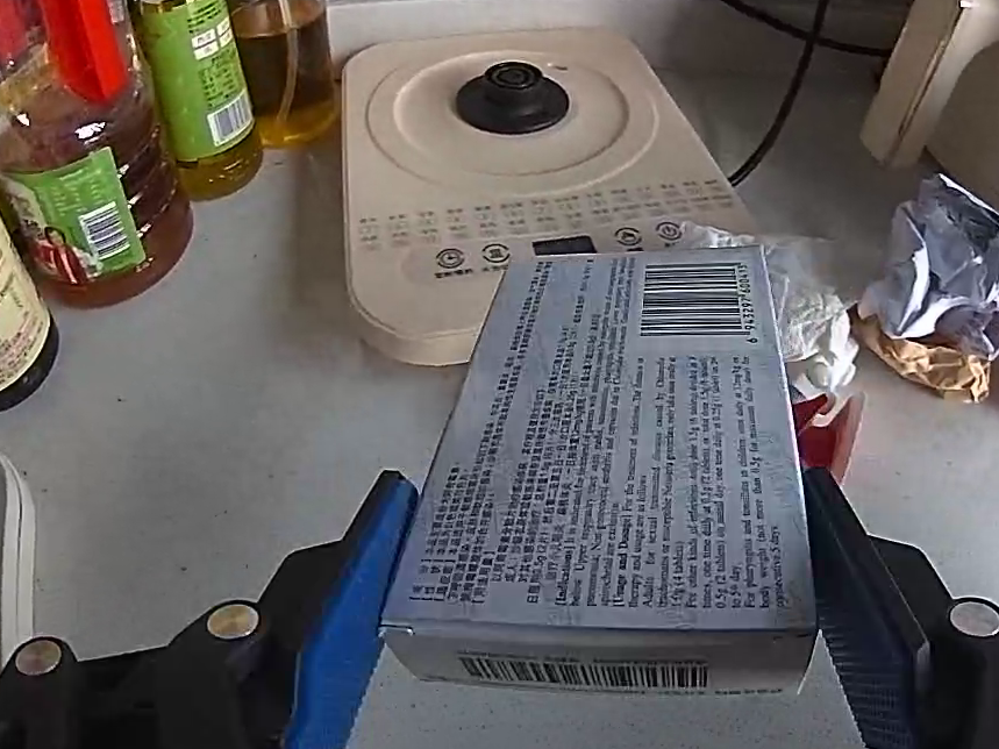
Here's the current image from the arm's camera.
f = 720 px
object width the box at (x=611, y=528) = 5.7 centimeters
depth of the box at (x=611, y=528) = 9.8 centimeters
